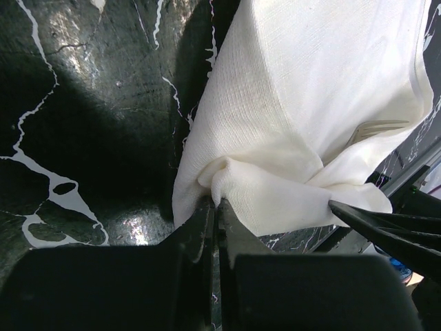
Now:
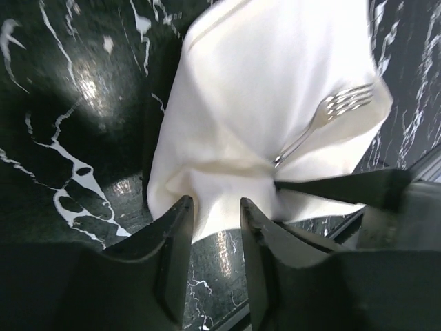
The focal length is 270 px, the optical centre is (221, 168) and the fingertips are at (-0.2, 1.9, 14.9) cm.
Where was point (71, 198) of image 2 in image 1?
[47, 225]
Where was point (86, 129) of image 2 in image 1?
[65, 128]
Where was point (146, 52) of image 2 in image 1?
[157, 13]
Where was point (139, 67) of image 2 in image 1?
[146, 35]
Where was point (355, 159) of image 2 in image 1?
[385, 155]
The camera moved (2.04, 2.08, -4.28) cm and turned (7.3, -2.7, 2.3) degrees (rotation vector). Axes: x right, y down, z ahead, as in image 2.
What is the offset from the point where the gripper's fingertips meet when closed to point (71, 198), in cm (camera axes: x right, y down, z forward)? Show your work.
Same point in image 1: (47, 225)
Lens distortion: small
With the camera's turn undone = (47, 225) rotated by (-7.3, 2.7, -2.3) degrees = (62, 267)
Disparity in y = 267 - 198 = 69 px
Pixels from centre = 267 - 168 = 99 px
Depth = (focal length × move down - pixels from centre × move ahead) / disparity = (270 × 2.08 - 99 × (-4.28)) / 69 = (561.6 - (-423.72)) / 69 = 985.32 / 69 = 14.3 cm
Right of the camera ≈ -8.1 cm
Down from the camera ≈ 1.7 cm
From the fingertips = (right, down, depth) - fingertips = (-8.1, 1.7, 14.3) - (-0.2, 1.9, 14.9) = (-7.9, -0.2, -0.6) cm
Between the fingers? no
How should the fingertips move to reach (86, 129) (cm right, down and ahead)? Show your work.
Same point in image 1: (65, 128)
Lens distortion: small
With the camera's turn undone = (65, 128) rotated by (-7.3, 2.7, -2.3) degrees = (82, 169)
Disparity in y = 169 - 129 = 40 px
Pixels from centre = 169 - 168 = 1 px
Depth = (focal length × move down - pixels from centre × move ahead) / disparity = (270 × 2.08 - 1 × (-4.28)) / 40 = (561.6 - (-4.28)) / 40 = 565.88 / 40 = 14.1 cm
Right of the camera = (x - centre x) × depth / focal length = (86 - 221) × 14.1 / 270 = -7.0 cm
Down from the camera = (y - centre y) × depth / focal length = (129 - 168) × 14.1 / 270 = -2.0 cm
From the fingertips = (right, down, depth) - fingertips = (-7.0, -2.0, 14.1) - (-0.2, 1.9, 14.9) = (-6.8, -3.9, -0.8) cm
Between the fingers? no
